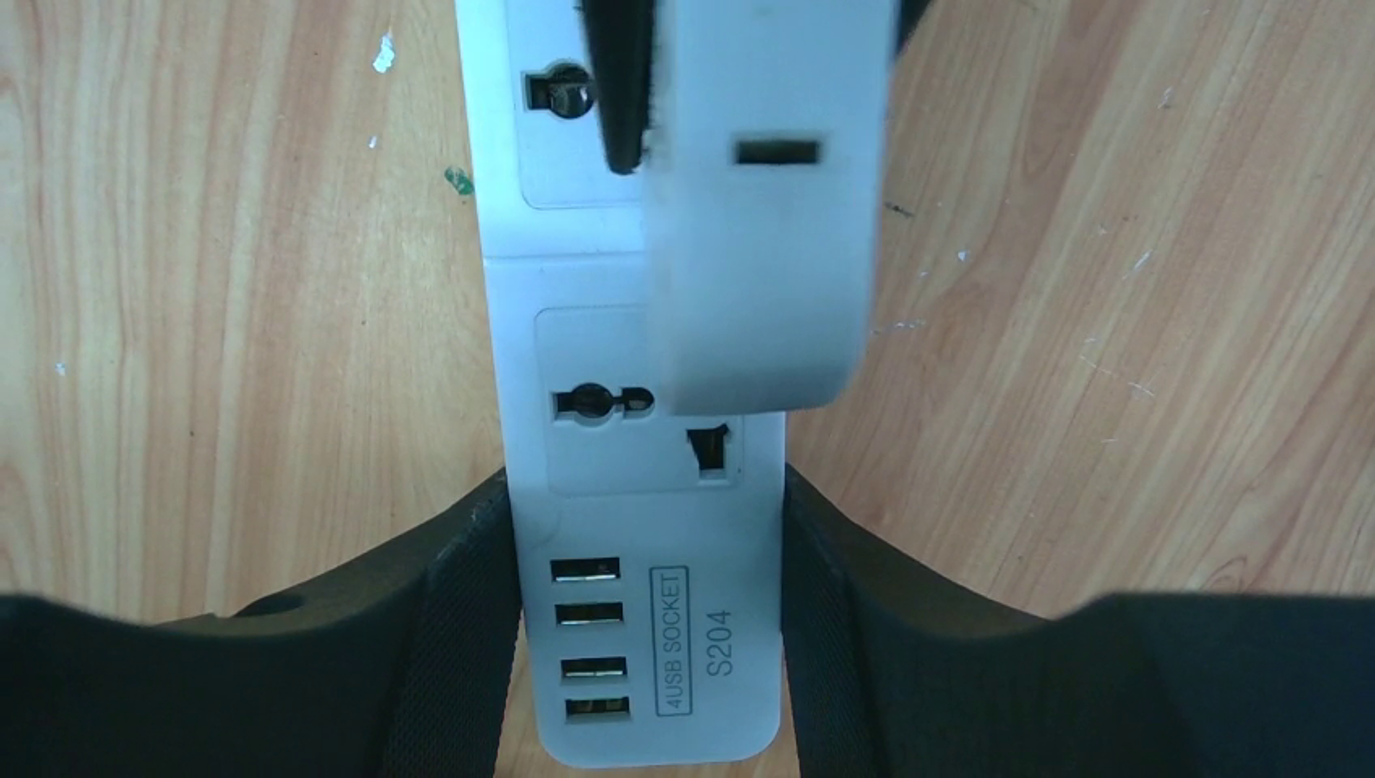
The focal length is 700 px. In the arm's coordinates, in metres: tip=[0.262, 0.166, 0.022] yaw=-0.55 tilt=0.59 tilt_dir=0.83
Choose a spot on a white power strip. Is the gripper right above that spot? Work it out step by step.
White power strip: at (646, 487)
Spot straight below the gripper: (653, 476)
Gap right in the image ≈ -0.004 m
Gap up in the image ≈ 0.012 m
Image right, in the arm's axes = (cos(yaw), sin(yaw)) = (cos(-0.55), sin(-0.55)) = (0.853, -0.523)
Image up, in the arm's axes = (-sin(yaw), cos(yaw)) = (0.523, 0.853)
Move = gap right × image right + gap up × image up = -0.004 × (0.853, -0.523) + 0.012 × (0.523, 0.853) = (0.003, 0.012) m
New position = tip + move = (0.262, 0.166) + (0.003, 0.012) = (0.265, 0.178) m
Distance to move = √(0.003² + 0.012²) = 0.012 m
Lined up (within 0.02 m)? 0.012 < 0.02, so yes
